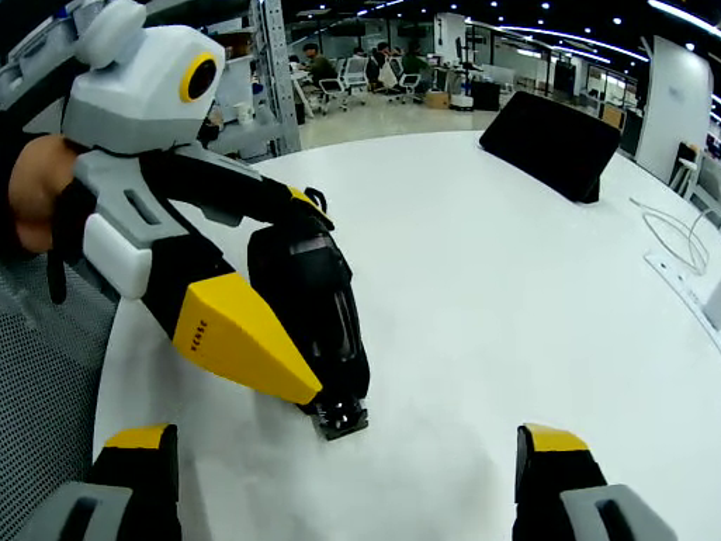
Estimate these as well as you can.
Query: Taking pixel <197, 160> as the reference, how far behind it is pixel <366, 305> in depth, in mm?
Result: approximately 68 millimetres
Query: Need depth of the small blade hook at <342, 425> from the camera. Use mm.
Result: approximately 138 millimetres
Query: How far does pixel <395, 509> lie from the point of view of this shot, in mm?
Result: approximately 111 millimetres
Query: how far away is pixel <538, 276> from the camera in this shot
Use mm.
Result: approximately 231 millimetres
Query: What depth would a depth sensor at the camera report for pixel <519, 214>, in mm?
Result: approximately 307 millimetres
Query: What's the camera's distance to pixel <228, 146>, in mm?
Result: approximately 843 millimetres
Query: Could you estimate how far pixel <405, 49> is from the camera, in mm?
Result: approximately 4851 millimetres
